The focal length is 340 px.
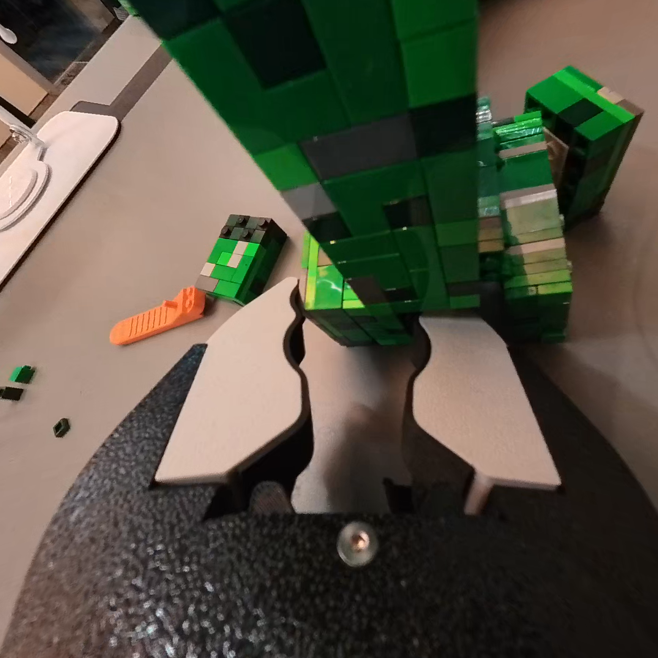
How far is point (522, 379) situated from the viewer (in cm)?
8.0

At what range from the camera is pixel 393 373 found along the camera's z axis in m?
0.146

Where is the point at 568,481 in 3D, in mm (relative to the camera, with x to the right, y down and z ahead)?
(44, 27, 61)

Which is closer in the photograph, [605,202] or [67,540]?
[67,540]

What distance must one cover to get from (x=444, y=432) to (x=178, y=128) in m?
0.334

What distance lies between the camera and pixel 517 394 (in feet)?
0.251

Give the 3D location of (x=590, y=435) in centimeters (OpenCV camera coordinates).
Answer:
(5.4, 2.1, 6.7)

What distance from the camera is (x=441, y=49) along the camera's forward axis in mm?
37

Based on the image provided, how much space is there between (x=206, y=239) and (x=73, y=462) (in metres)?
0.148

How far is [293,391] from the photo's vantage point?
0.081 meters

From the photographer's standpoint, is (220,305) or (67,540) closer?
(67,540)

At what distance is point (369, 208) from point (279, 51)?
1.11 inches

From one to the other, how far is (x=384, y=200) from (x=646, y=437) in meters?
0.117

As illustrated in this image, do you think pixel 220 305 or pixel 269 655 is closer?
pixel 269 655

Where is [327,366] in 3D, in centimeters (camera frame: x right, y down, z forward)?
(0.0, 1.6, 16.0)

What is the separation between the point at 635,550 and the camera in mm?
51

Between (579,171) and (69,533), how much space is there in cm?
15.6

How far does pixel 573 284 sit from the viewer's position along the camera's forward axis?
0.126 metres

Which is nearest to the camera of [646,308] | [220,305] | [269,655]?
[269,655]

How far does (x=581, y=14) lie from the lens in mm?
162

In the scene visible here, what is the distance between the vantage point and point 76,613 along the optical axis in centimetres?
5.1

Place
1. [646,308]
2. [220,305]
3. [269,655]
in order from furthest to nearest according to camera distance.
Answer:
1. [220,305]
2. [646,308]
3. [269,655]

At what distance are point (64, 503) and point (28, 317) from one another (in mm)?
292
